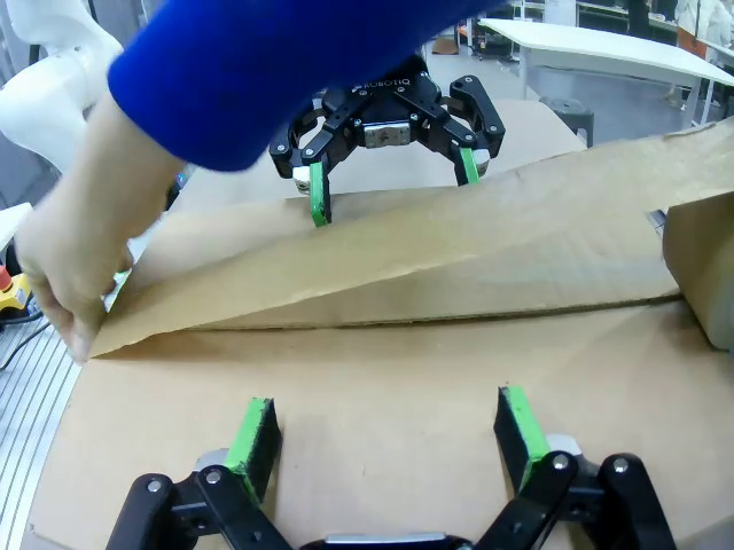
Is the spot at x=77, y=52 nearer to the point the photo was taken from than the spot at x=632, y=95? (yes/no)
Yes.
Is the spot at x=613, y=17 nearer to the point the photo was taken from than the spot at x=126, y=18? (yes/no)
No.
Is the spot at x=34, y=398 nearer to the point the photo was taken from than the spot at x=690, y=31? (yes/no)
Yes.
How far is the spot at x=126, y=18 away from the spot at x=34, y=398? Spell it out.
Four hundred seventy-nine centimetres.
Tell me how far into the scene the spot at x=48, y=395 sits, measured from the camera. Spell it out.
Forty-six centimetres.
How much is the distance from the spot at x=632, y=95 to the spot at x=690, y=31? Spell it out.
Ninety-seven centimetres.
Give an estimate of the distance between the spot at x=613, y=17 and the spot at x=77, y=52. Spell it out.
Five hundred eighty-nine centimetres.
